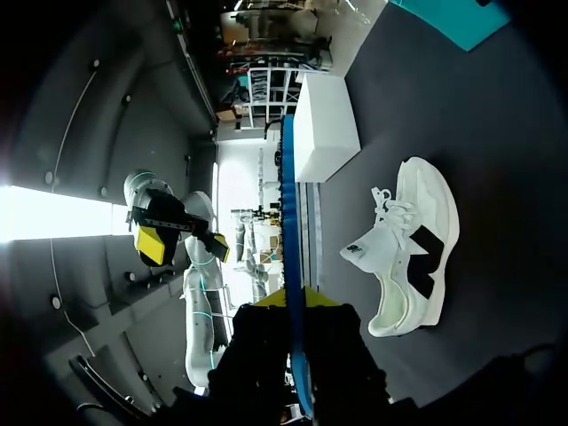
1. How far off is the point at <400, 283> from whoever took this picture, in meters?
Roughly 0.212 meters.
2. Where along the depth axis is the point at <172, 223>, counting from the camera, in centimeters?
Roughly 23.0 centimeters.
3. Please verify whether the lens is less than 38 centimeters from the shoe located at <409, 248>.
Yep.
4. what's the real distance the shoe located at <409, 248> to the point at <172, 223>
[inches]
Roughly 13.3 inches.
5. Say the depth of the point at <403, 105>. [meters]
Roughly 0.282 meters.
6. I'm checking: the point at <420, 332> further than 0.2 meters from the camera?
Yep.
